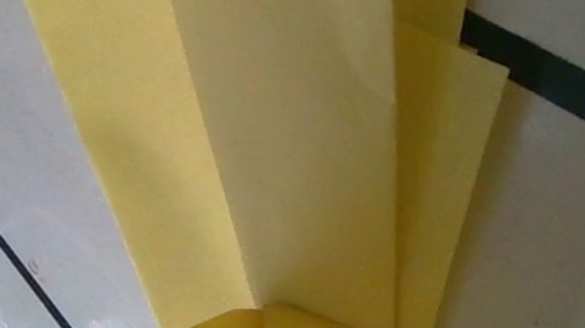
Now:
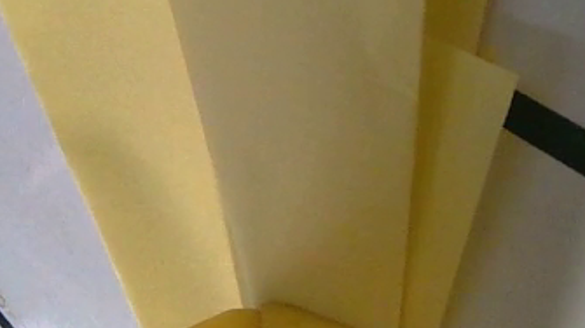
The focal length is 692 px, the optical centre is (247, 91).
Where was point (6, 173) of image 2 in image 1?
[43, 158]
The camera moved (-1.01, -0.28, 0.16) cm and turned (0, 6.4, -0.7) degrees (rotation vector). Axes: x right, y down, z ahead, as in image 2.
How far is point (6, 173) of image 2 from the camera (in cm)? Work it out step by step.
Match in image 1: (43, 158)
Lens distortion: small
With the camera's turn undone = (43, 158) rotated by (0, -6.4, 0.7) degrees = (-45, 158)
Shift in x = -45 - 6 = -51 px
Pixels from centre = -45 - 247 = -292 px
Depth = (focal length * move right - pixels from centre * move ahead) / shift = (692 * (-1.01) - (-292) * 0.16) / (-51) = (-698.92 - (-46.72)) / (-51) = -652.2 / (-51) = 12.8 cm
